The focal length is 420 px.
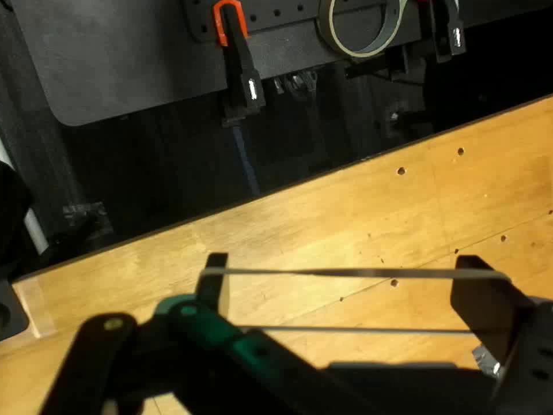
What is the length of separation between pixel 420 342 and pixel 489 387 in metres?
0.480

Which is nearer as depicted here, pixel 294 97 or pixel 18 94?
pixel 18 94

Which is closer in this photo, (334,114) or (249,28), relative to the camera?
(249,28)

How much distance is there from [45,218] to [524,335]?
1.356 metres

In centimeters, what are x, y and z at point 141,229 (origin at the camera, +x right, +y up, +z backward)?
(-43.0, -7.1, -133.2)

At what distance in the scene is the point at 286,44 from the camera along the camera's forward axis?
18.30 inches

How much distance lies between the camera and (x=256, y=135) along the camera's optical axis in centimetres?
138.5

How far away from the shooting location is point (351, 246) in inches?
19.03

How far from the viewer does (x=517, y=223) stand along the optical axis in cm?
55.3

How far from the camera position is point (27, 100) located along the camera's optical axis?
1165 mm

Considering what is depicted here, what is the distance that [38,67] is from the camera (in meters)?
0.390

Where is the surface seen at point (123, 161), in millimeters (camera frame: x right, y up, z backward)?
(-465, 141, -1271)

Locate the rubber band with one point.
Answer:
(342,272)

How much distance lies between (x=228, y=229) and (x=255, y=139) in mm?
980

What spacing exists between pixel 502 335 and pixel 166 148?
1260 millimetres

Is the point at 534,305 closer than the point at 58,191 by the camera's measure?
Yes

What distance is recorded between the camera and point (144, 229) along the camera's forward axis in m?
1.335

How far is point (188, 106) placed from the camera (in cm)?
130.0
